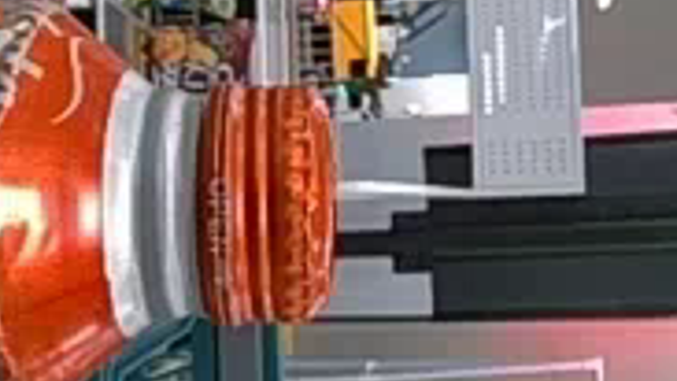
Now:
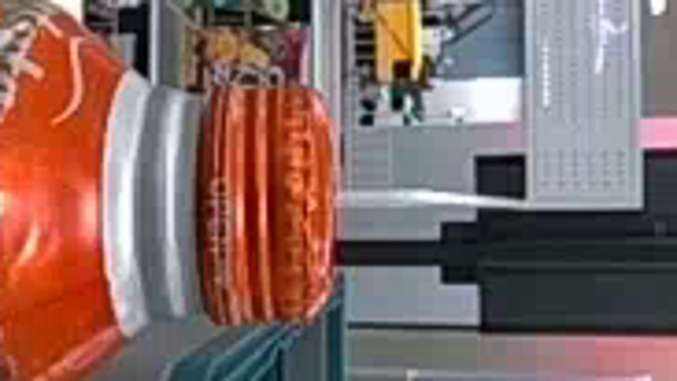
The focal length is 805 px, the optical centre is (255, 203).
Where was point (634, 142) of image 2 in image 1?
[575, 129]
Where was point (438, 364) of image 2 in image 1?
[395, 354]
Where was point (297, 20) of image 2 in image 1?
[244, 17]
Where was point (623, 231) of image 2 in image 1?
[566, 216]
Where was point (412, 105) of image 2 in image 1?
[370, 102]
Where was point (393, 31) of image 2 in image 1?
[349, 30]
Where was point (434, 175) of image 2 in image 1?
[384, 167]
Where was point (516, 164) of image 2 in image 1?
[463, 154]
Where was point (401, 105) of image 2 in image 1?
[359, 103]
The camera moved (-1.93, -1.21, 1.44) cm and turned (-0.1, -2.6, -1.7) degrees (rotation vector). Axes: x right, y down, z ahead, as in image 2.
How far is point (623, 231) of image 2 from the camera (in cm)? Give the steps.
Match in image 1: (566, 216)
Lens distortion: small
Without the rotation = (566, 216) rotated by (0.1, 2.6, 1.7) degrees = (608, 225)
Shift in x = 608 - 623 = -15 px
Pixels from centre = 608 - 255 = 353 px
Depth = (focal length * move right - pixels from centre * move ahead) / shift = (805 * (-1.93) - 353 * 1.44) / (-15) = (-1553.65 - 508.32) / (-15) = -2061.97 / (-15) = 137.5 cm
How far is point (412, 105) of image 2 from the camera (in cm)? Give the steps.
Match in image 1: (370, 102)
Lens distortion: small
Without the rotation = (370, 102) rotated by (0.1, 2.6, 1.7) degrees = (411, 104)
Shift in x = 411 - 412 = -1 px, too small to triangulate
Depth by eye ≈ 792.1 cm
